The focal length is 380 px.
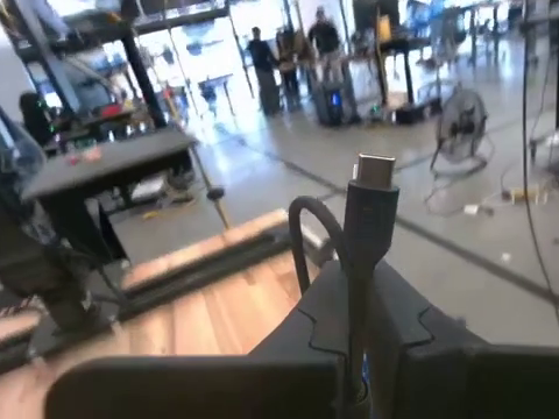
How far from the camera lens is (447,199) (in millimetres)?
2468

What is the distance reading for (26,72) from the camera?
4643mm

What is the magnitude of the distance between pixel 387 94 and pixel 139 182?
3966mm

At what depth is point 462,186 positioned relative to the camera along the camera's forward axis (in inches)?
101.58

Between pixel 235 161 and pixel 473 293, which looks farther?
pixel 235 161

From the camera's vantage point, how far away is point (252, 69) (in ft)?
17.523

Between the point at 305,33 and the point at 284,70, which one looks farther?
the point at 284,70

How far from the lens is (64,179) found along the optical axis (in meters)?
1.047

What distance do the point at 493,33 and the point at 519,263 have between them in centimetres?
391.2

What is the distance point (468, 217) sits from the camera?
2202 mm

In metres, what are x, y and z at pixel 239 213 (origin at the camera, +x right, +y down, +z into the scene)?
(-0.332, 0.036, 3.265)

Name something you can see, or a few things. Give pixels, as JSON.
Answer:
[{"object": "black USB cable", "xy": [368, 210]}]

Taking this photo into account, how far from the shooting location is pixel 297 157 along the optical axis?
4.298m

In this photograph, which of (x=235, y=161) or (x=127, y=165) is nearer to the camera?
(x=127, y=165)

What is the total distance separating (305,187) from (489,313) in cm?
209.0

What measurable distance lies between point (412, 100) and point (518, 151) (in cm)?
169.4

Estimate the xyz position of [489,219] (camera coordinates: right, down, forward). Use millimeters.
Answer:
(1244, 59, 2124)

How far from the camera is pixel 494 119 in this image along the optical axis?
12.042 ft
